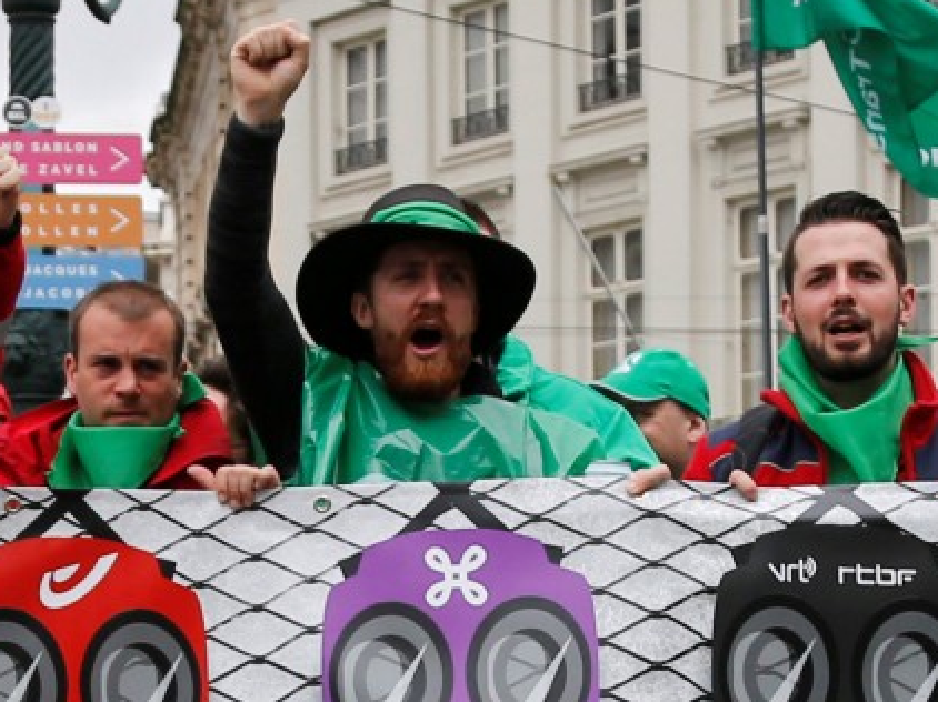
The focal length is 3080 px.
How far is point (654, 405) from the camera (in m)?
8.070
